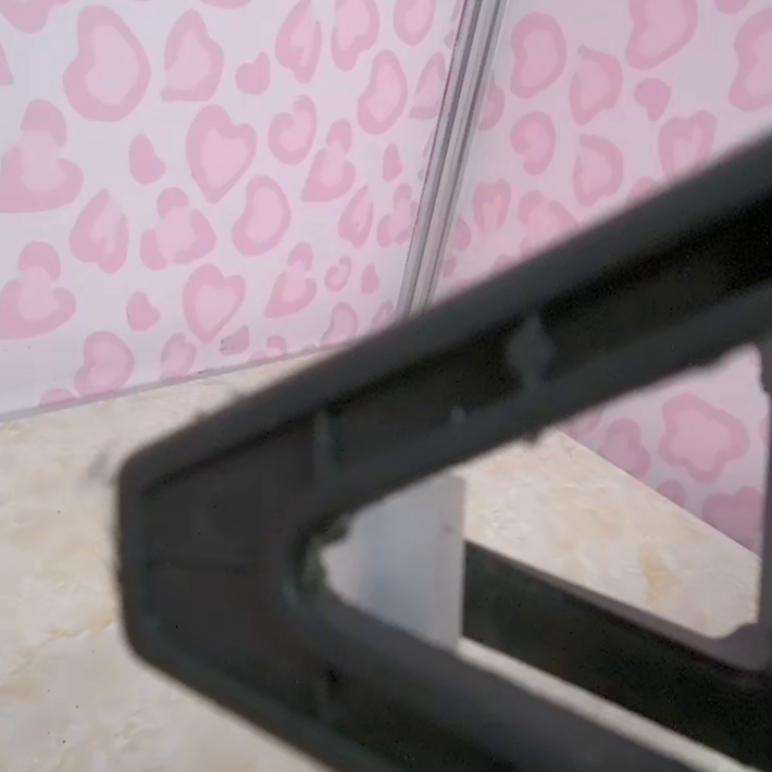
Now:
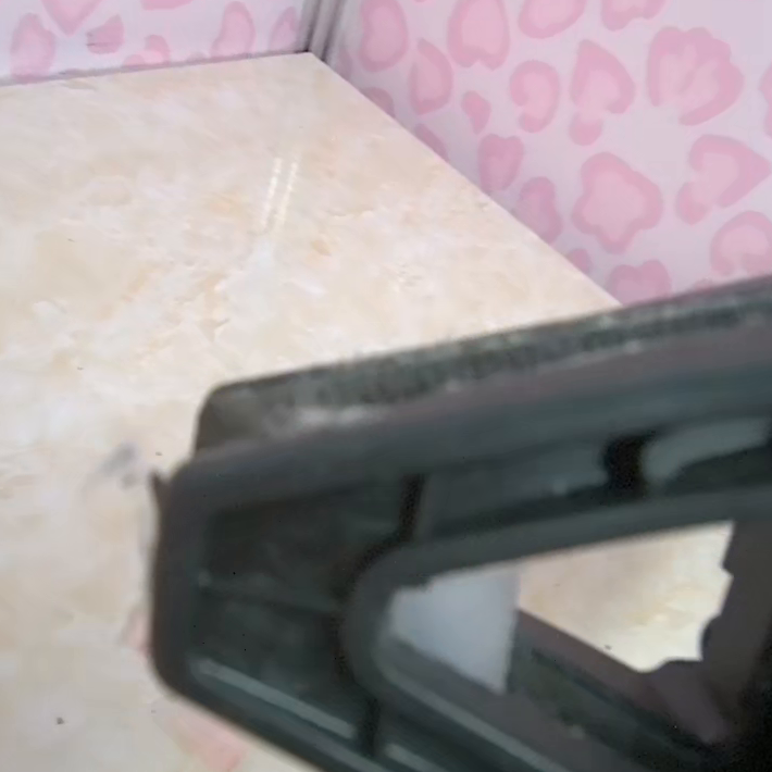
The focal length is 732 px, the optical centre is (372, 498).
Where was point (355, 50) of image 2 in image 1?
hidden
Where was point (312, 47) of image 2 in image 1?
hidden
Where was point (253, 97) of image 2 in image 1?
hidden
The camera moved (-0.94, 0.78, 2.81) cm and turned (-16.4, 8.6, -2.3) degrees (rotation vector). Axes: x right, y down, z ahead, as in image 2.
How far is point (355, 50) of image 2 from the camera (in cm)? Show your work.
In image 1: hidden, so can't triangulate
Estimated depth ≈ 81.9 cm
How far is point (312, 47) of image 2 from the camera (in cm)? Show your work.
In image 1: hidden, so can't triangulate
Estimated depth ≈ 81.7 cm
